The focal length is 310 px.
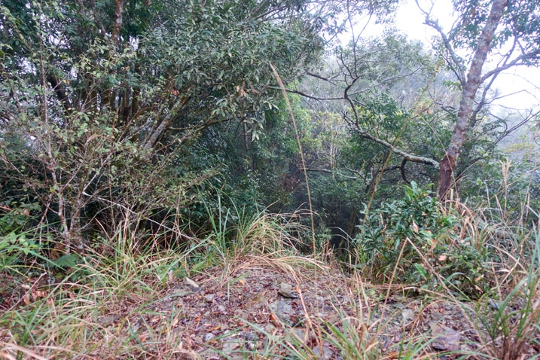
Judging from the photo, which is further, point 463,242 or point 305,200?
point 305,200

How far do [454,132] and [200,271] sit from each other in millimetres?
3752

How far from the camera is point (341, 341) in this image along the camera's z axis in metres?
1.22

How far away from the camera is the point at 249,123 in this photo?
3482 millimetres

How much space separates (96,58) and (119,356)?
3694 millimetres

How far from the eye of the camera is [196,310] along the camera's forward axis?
1694 mm

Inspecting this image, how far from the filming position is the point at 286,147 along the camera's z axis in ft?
23.5

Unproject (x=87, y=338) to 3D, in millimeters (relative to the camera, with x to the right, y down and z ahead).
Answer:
(-819, 712, 1396)

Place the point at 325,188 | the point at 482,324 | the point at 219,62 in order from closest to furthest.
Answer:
the point at 482,324 < the point at 219,62 < the point at 325,188

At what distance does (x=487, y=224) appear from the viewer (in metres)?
1.92

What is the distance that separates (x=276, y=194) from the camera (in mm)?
6570

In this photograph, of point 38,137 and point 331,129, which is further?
point 331,129

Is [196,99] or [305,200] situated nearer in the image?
[196,99]

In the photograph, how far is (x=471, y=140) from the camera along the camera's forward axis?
16.4ft

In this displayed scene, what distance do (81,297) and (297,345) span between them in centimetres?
131

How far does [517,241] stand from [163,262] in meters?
2.20

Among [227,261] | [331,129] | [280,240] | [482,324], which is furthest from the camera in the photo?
[331,129]

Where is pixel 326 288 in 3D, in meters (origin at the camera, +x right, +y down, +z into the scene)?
(0.35, 0.67, 1.91)

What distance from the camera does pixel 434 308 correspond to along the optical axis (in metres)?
1.59

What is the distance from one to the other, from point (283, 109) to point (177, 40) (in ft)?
10.0

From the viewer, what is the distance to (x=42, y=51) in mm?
2572

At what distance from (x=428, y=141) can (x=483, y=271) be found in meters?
4.27

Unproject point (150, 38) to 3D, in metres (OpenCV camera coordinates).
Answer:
(-1.40, -1.66, 3.64)
